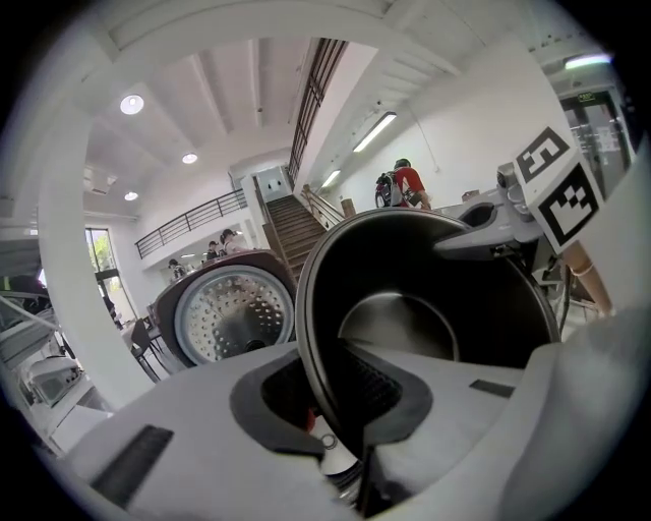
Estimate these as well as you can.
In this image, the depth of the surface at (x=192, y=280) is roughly 0.204 m.
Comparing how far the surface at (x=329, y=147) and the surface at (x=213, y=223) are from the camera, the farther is the surface at (x=213, y=223).
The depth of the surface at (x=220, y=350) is 0.240 m.
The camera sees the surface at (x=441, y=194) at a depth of 1.984 m.
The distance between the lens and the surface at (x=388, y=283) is 0.181 m.
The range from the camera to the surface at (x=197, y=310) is 0.214 m.
